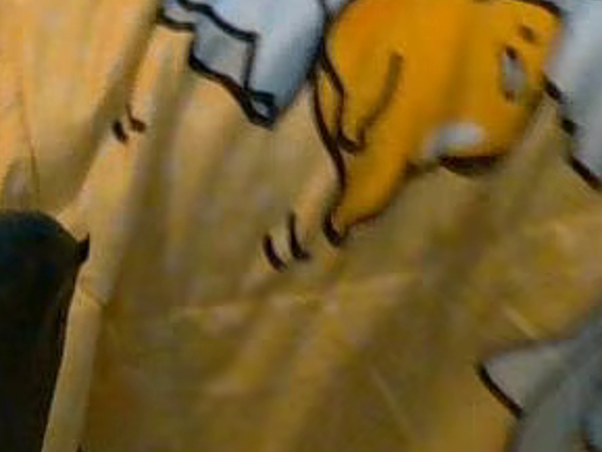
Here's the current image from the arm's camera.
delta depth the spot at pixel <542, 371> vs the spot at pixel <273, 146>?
By about 0.074 metres.

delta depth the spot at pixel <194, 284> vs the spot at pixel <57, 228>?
By about 0.322 metres.

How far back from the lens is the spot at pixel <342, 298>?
About 0.440 metres from the camera.

